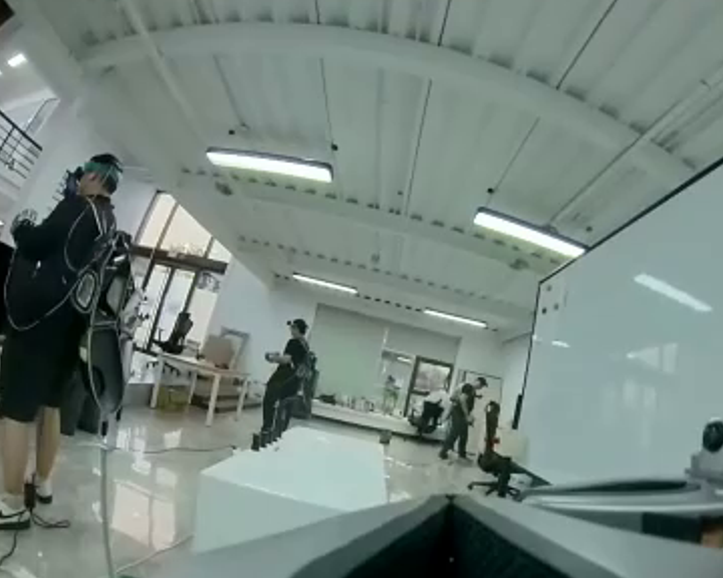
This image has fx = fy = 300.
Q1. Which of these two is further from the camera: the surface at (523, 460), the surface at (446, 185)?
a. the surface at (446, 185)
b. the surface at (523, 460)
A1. a.

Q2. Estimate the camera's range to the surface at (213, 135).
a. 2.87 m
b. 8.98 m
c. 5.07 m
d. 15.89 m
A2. a.

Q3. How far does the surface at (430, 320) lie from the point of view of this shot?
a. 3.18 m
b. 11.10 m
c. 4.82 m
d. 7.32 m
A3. c.

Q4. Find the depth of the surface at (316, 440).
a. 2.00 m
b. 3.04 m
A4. a.

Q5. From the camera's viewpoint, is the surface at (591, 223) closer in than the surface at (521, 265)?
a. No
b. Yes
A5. b.

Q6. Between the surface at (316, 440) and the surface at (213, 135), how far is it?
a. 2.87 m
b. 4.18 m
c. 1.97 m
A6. a.

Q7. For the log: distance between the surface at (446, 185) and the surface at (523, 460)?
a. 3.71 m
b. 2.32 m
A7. b.

